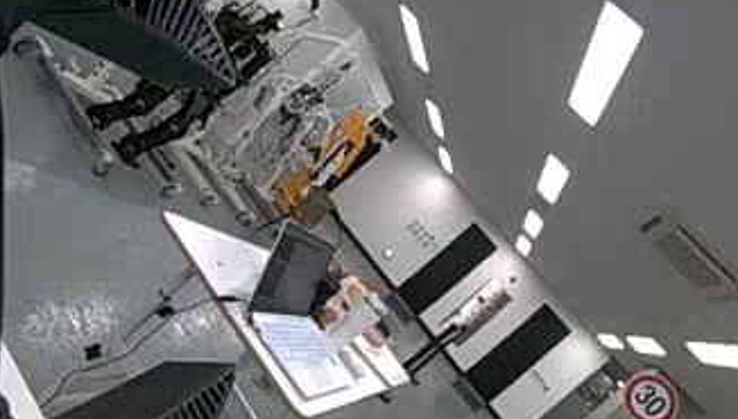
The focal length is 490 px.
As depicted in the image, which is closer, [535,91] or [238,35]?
[238,35]

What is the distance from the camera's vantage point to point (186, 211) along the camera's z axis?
3589mm

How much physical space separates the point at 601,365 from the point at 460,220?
389.1cm

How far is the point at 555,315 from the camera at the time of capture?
9.287 metres

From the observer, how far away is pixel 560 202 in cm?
555.3

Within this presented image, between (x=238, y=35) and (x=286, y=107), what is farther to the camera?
(x=286, y=107)

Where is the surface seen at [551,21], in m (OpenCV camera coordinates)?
(1.226, -1.265, 3.221)

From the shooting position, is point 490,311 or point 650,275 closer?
point 650,275

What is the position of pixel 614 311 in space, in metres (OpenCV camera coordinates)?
(3.580, 1.487, 6.811)

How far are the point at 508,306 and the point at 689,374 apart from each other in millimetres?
3817

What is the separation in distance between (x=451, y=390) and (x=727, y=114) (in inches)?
255.61

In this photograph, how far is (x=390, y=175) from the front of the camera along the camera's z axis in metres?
9.667

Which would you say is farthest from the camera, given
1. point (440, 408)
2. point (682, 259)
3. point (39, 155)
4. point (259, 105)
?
point (440, 408)

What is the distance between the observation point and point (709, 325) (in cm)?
433.3

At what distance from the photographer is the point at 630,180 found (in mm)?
3775

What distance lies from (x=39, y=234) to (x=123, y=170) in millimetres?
1192

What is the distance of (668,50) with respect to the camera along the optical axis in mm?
2456

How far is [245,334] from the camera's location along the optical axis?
3.491ft

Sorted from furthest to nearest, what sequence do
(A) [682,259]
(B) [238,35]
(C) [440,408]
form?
(C) [440,408]
(A) [682,259]
(B) [238,35]

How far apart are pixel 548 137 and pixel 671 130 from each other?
5.695 ft

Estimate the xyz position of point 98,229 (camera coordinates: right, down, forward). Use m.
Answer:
(-1.291, 0.100, 2.479)

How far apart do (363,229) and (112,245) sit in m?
7.190

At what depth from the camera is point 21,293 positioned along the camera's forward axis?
177.7 cm
